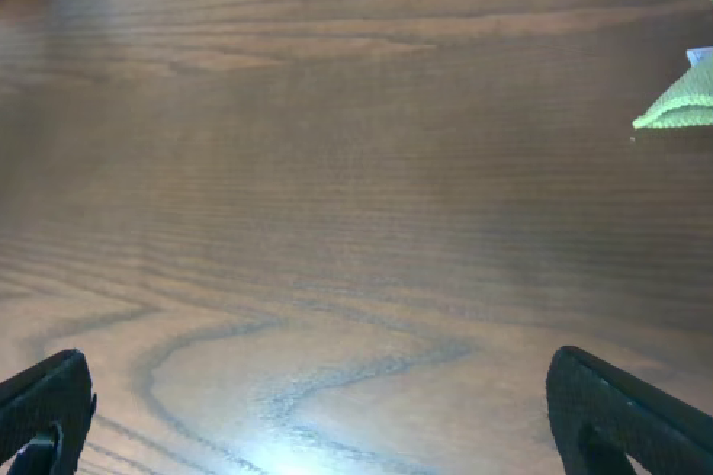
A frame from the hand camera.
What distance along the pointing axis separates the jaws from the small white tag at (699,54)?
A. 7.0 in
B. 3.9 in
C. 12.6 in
A
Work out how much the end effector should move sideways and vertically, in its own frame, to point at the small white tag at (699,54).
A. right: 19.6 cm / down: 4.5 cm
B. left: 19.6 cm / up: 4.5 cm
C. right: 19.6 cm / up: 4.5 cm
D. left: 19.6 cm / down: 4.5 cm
C
